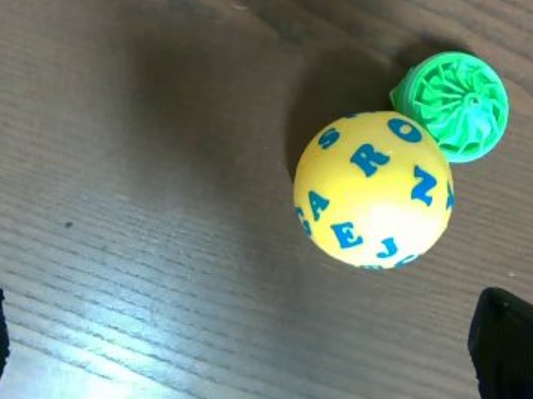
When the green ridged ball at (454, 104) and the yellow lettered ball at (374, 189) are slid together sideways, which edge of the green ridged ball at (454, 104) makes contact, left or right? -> left
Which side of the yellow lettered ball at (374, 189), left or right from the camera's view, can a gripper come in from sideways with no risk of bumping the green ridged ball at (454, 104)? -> left
